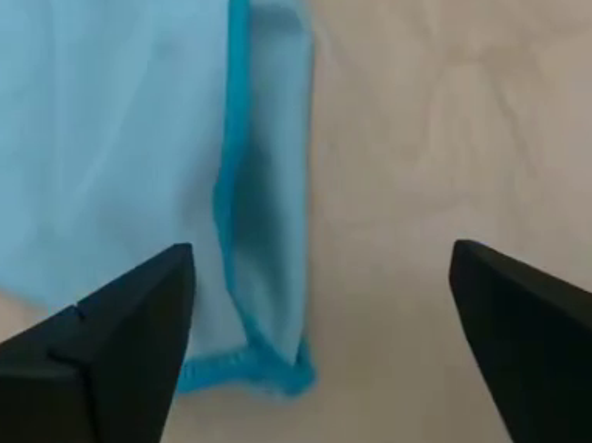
Q1. Point the gripper at the teal hem @ (251, 364): going by the camera picture, up or down?
A1. Down.

Q2. Point the gripper at the light blue towel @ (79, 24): going by the camera picture, up or down?
A2. Up.

Q3. On which side, left or right, of the fingers is the light blue towel?
A3. Left.

Q4. Please say if the teal hem @ (251, 364) is on the left or right of the tool.
A4. Left.

Q5. Can you tell how far the light blue towel is from the camera?
A5. 193 millimeters.

Q6. how far till the fingertips are even with the teal hem @ (251, 364)
A6. 18 millimeters.

